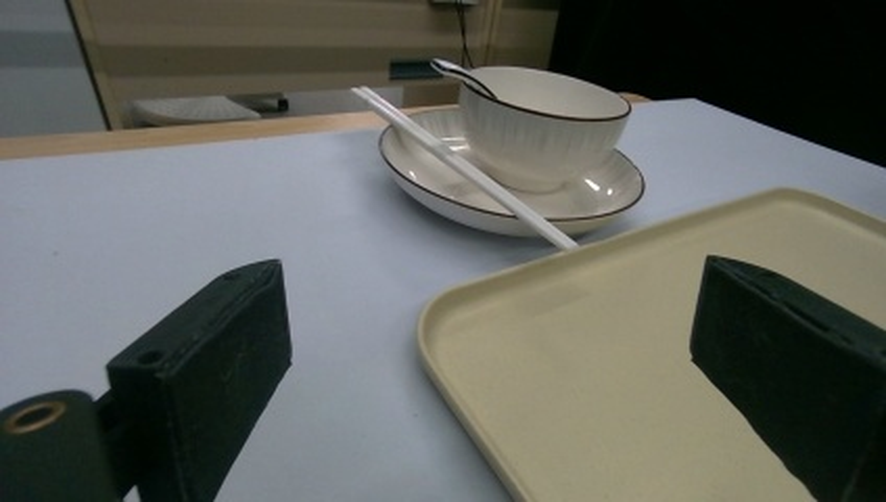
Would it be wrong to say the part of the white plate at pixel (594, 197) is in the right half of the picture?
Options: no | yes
no
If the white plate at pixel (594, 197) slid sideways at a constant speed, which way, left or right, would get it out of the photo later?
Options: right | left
left
